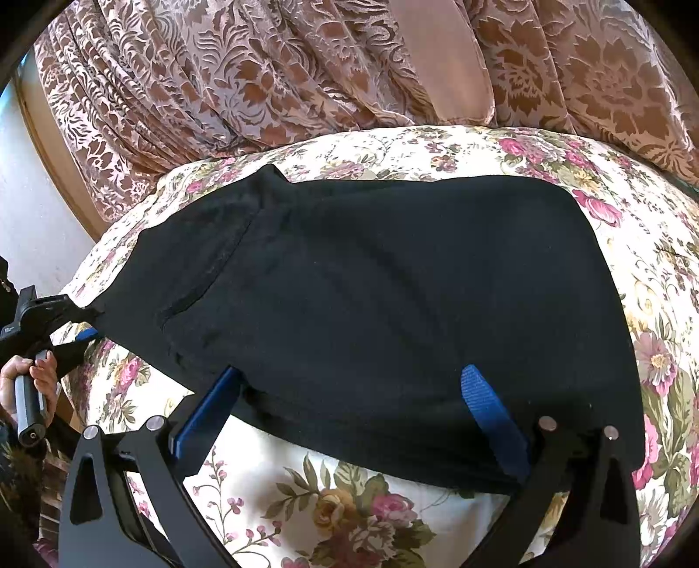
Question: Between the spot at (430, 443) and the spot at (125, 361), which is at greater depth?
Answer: spot at (125, 361)

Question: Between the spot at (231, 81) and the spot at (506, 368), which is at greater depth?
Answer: spot at (231, 81)

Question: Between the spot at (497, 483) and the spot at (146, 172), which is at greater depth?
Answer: spot at (146, 172)

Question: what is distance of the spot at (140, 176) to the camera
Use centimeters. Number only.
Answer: 59.0

